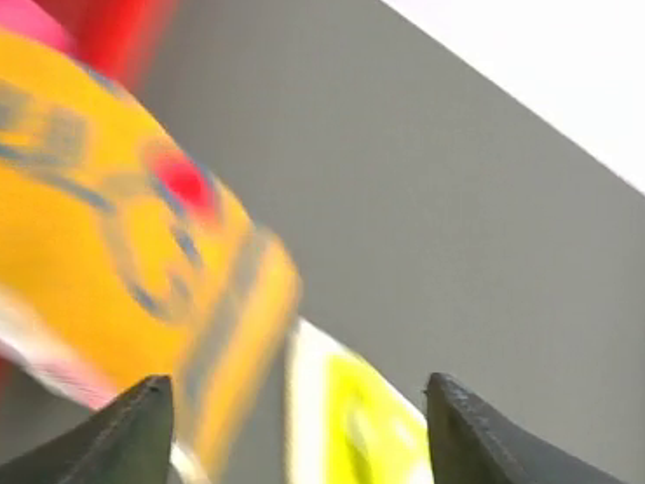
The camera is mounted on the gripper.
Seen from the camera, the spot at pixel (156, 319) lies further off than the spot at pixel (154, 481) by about 120 millimetres.
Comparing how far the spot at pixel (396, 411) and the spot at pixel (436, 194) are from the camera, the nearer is the spot at pixel (396, 411).
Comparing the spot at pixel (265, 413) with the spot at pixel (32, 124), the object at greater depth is the spot at pixel (265, 413).
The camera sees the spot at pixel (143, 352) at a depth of 239 millimetres.
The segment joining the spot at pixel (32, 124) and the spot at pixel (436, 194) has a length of 288 millimetres.
